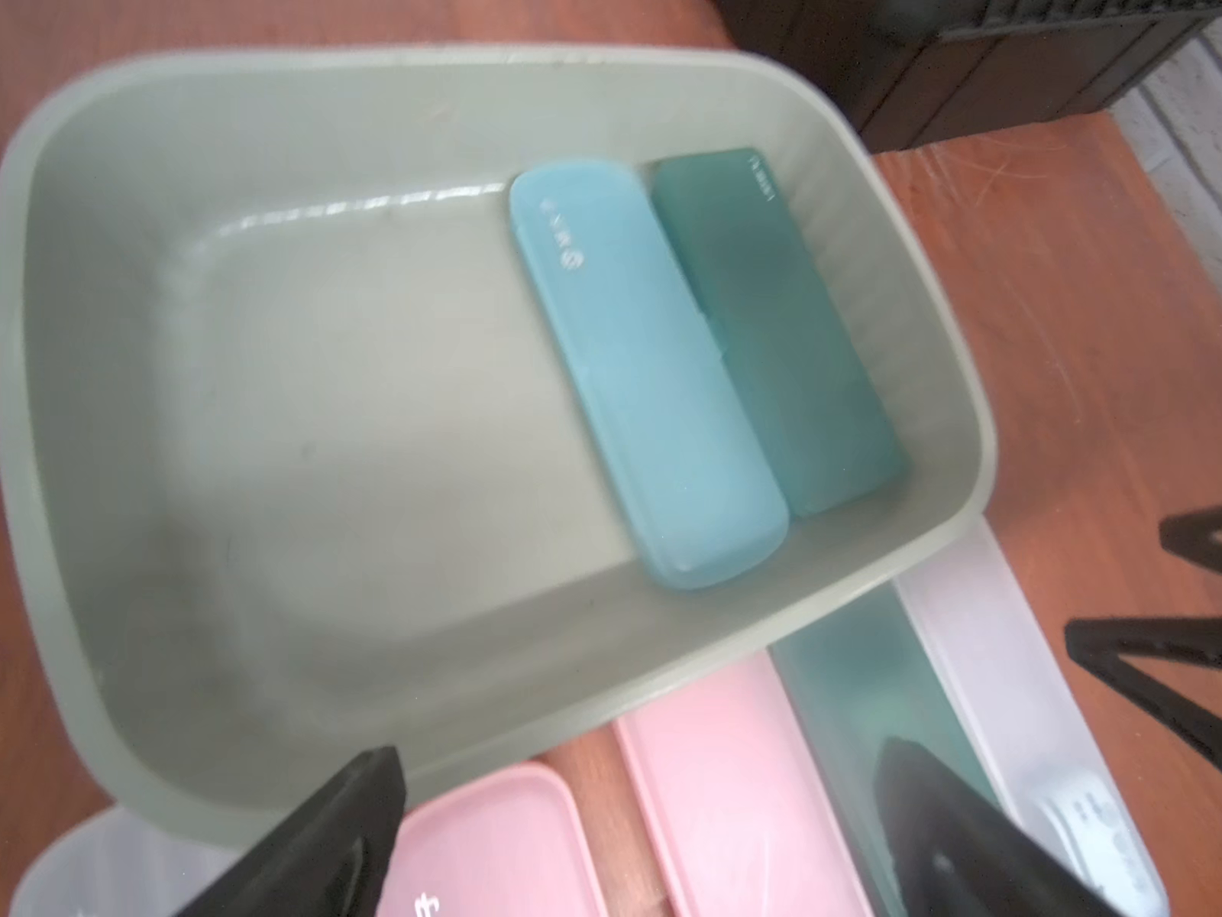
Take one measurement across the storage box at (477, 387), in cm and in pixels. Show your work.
Actual span ≈ 25.7 cm
Opposite edges: (394, 48), (564, 739)
Apparent span = sqrt((564 - 394)^2 + (739 - 48)^2) = 712 px
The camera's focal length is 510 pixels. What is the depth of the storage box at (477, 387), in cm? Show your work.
Depth = focal length * actual span / apparent span = 510 * 25.7 / 712 = 18.4 cm
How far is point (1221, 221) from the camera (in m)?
0.471
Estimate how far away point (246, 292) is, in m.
0.222
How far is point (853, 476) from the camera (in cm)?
25.2
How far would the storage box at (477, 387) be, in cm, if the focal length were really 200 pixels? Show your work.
Depth = focal length * actual span / apparent span = 200 * 25.7 / 712 = 7.2 cm
